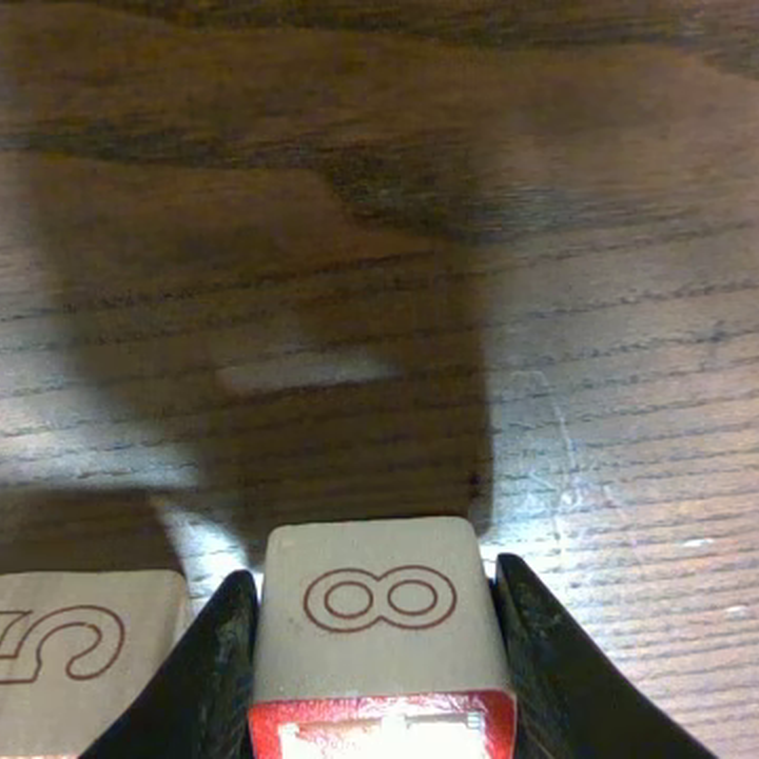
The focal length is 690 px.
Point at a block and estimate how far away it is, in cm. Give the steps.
Position in the image: (382, 684)
Edges: (258, 638), (500, 638)
Span in pixels = 500 - 258 = 242 px
Physical span ≈ 2.9 cm
Depth = focal length * physical span / span in pixels = 690 * 2.9 / 242 = 8.3 cm
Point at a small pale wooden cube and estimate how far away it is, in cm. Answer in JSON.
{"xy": [68, 633], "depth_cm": 9.5}
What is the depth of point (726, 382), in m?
0.09
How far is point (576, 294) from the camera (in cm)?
8.7
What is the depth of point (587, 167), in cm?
8.0
